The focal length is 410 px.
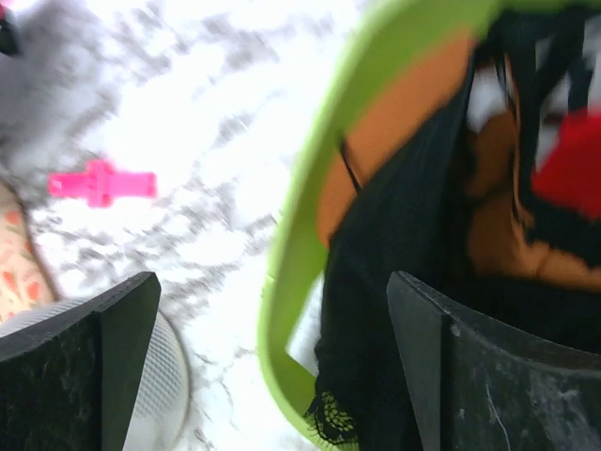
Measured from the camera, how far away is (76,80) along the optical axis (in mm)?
481

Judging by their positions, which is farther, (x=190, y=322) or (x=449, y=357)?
(x=190, y=322)

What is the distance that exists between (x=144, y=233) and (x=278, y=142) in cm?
17.5

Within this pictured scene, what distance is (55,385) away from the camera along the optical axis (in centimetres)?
8.2

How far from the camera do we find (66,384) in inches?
3.35

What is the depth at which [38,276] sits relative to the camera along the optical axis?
462mm

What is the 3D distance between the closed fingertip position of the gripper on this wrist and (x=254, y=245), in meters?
0.203

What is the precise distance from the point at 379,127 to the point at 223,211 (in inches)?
7.25

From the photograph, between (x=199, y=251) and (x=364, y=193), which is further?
(x=199, y=251)

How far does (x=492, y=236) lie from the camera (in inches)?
6.98

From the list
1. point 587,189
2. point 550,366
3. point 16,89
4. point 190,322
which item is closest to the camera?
point 550,366

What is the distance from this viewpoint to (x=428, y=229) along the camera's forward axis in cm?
18.7

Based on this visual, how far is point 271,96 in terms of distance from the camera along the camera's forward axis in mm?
352

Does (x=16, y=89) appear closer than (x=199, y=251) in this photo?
No

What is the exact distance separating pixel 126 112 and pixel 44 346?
411 millimetres

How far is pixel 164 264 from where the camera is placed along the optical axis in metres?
0.397

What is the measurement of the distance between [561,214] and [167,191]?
0.340m

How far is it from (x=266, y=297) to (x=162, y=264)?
0.188 m

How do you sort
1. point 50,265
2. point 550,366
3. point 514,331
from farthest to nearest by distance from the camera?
point 50,265 → point 514,331 → point 550,366

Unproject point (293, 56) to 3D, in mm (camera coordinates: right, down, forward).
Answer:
(-6, -143, 345)

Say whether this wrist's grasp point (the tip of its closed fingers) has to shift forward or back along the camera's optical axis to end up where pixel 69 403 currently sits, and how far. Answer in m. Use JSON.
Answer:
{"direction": "back", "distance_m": 0.062}

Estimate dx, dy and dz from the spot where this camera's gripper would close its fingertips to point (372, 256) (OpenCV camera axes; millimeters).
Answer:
(46, -4, 53)

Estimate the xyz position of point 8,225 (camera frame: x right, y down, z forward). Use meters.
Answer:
(-0.363, 0.000, 0.492)

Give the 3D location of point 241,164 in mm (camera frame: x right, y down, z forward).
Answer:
(-52, -54, 362)

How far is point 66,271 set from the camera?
468 millimetres

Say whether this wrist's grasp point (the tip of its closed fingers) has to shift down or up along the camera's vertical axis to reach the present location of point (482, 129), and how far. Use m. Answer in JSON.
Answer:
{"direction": "up", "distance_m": 0.063}

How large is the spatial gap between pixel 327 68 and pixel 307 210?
144 mm
